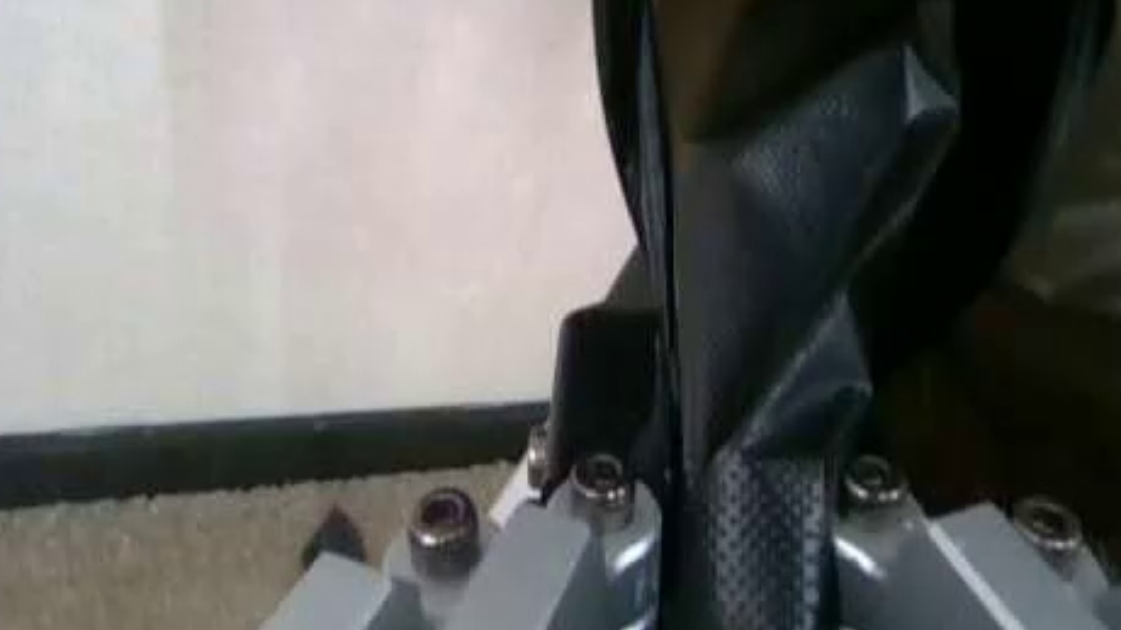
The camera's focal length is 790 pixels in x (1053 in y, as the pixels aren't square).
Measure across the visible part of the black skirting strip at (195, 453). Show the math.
True size ≈ 4.3 cm
Opposite edges: (193, 423), (199, 491)
Size in pixels = √((199 − 193)² + (491 − 423)²) = 68 px
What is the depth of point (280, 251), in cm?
45.4
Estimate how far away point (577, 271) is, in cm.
55.8
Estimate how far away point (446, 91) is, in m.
0.431
